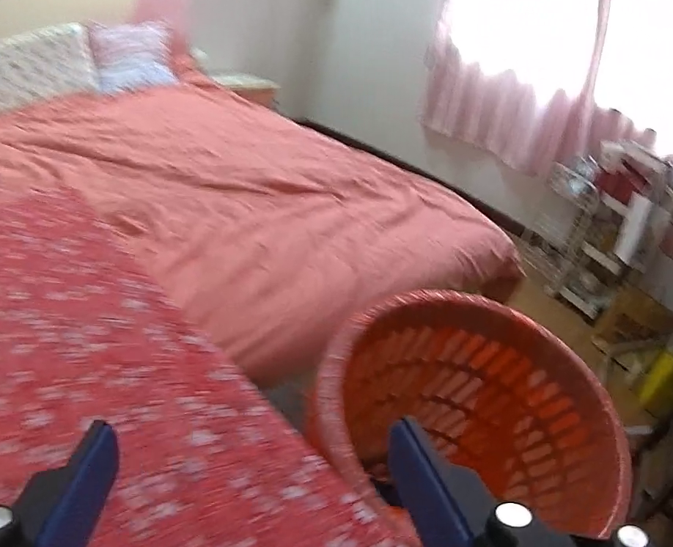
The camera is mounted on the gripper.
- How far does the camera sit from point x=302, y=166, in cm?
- 129.9 centimeters.
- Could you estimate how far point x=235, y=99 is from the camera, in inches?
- 74.0 inches.
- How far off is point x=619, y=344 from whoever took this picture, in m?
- 1.615 meters.
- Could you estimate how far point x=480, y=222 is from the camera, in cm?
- 121.5 centimeters.
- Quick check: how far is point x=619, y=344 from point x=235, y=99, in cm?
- 195.0 centimeters.
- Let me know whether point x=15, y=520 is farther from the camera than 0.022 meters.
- Yes.
